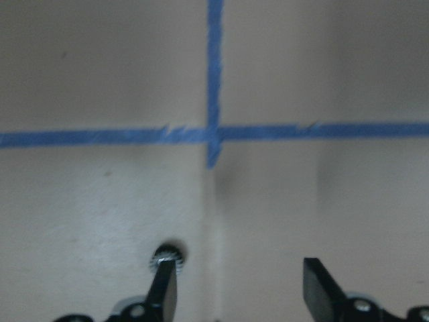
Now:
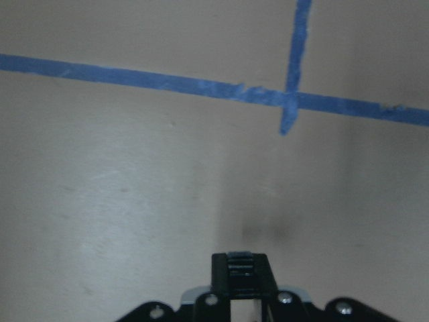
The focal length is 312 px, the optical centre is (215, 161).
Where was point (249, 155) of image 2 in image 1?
[183, 191]
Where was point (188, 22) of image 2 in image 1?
[102, 76]
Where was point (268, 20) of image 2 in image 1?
[179, 61]
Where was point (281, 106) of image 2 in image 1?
[205, 142]
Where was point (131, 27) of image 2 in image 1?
[48, 90]
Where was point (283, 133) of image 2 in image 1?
[210, 167]
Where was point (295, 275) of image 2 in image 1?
[243, 286]
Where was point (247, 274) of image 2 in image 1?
moved
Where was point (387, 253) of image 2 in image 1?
[320, 255]
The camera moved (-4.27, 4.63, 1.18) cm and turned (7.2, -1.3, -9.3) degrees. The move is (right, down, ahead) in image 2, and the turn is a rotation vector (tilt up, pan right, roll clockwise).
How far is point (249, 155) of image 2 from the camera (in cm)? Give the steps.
Match in image 1: (183, 191)
Lens distortion: small
With the camera's turn undone = (183, 191) rotated by (-7.2, 1.3, 9.3) degrees = (182, 226)
Disparity in y = 226 - 155 = 71 px
Pixels from centre = 226 - 161 = 65 px
Depth = (focal length * move down - pixels from centre * move ahead) / disparity = (312 * 4.63 - 65 * 1.18) / 71 = (1444.56 - 76.7) / 71 = 1367.86 / 71 = 19.3 cm
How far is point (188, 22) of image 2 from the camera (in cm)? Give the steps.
Match in image 1: (102, 76)
Lens distortion: small
With the camera's turn undone = (102, 76) rotated by (-7.2, 1.3, 9.3) degrees = (125, 101)
Disparity in y = 101 - 22 = 79 px
Pixels from centre = 101 - 161 = -60 px
Depth = (focal length * move down - pixels from centre * move ahead) / disparity = (312 * 4.63 - (-60) * 1.18) / 79 = (1444.56 - (-70.8)) / 79 = 1515.36 / 79 = 19.2 cm
